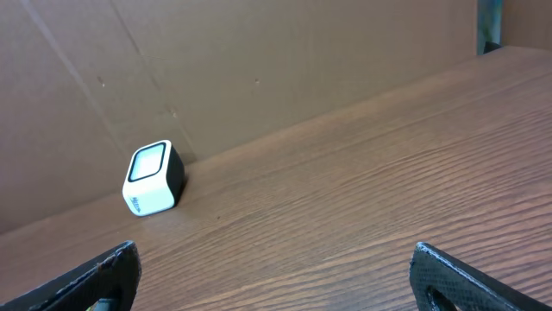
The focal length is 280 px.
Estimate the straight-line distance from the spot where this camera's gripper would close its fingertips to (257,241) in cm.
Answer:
28.2

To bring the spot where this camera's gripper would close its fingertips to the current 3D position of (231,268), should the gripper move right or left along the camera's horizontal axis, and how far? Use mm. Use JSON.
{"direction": "left", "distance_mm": 51}

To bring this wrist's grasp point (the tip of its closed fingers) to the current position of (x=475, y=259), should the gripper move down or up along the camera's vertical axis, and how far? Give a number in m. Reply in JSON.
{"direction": "down", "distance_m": 0.060}

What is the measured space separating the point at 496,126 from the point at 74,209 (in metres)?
0.856

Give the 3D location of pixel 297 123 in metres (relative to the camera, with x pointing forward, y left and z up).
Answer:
(0.642, -0.054, 0.069)

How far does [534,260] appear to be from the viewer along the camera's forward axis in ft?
0.768

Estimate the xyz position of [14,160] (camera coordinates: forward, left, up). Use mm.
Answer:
(619, 579, -13)

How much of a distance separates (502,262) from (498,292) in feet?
0.799

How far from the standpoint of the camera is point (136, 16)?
0.519 m

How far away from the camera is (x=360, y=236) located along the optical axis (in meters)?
0.316

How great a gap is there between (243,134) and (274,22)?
0.243 meters

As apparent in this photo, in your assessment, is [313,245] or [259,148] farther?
[259,148]

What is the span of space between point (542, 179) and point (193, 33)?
0.569 m

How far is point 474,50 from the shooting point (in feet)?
1.985

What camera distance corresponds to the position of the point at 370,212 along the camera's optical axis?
1.114 ft

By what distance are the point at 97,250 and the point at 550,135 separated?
0.688m

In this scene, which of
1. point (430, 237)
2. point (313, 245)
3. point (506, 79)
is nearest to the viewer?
point (430, 237)

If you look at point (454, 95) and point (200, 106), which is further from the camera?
point (200, 106)

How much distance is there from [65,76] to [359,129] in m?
0.586

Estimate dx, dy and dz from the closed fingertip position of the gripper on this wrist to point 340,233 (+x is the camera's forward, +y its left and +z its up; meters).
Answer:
(0.233, -0.079, -0.058)

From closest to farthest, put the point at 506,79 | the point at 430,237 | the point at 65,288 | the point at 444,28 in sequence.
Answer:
the point at 65,288 < the point at 430,237 < the point at 506,79 < the point at 444,28

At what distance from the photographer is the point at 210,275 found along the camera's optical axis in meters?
0.342

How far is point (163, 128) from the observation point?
2.028 feet

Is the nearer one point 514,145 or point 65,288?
point 65,288

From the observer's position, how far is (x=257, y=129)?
63.9 cm

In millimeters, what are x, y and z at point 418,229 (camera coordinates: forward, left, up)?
(297, -155, -80)

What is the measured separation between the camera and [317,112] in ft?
2.084
